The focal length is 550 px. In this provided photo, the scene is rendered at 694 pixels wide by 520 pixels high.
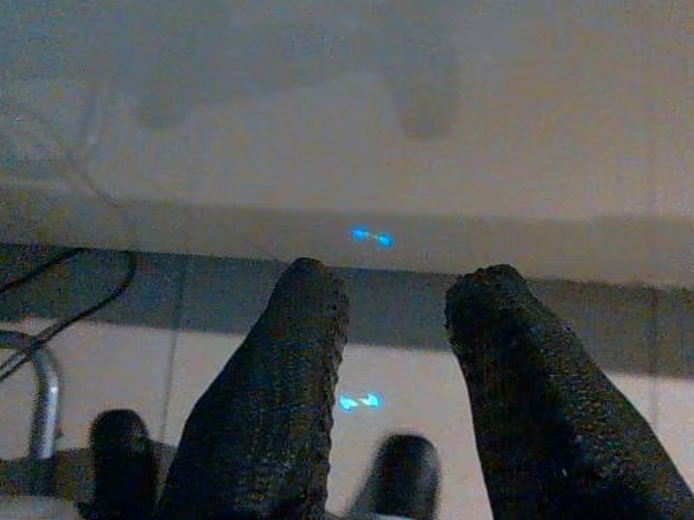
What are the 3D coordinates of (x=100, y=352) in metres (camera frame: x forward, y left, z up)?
(0.667, 0.302, -0.113)

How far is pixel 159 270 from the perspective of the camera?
0.674 metres

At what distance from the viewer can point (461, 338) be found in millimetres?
98

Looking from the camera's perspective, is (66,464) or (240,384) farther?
(66,464)

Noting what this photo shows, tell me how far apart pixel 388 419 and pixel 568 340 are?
56.9 cm

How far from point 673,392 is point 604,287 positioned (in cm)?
13.6

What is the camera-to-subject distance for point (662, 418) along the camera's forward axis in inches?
22.98

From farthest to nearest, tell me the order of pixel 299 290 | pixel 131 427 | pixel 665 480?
pixel 131 427, pixel 299 290, pixel 665 480

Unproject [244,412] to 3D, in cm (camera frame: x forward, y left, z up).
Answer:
(6.5, 1.2, -1.8)

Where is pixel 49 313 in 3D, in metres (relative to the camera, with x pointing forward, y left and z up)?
(0.683, 0.374, -0.066)

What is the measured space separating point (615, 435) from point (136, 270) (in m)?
0.682

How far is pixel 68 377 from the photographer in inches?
26.23

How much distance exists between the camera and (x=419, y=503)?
55.5cm

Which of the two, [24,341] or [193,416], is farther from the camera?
[24,341]

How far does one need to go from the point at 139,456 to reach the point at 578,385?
65.5 centimetres

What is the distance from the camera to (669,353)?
0.591 metres

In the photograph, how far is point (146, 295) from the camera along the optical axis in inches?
26.47

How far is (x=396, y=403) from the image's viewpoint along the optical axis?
618mm

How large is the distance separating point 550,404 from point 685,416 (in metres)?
0.641

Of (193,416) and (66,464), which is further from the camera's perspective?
(66,464)

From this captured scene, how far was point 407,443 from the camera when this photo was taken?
0.598 metres

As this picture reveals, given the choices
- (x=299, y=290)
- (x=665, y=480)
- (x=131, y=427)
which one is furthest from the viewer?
(x=131, y=427)

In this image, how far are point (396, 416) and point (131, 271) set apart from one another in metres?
0.370
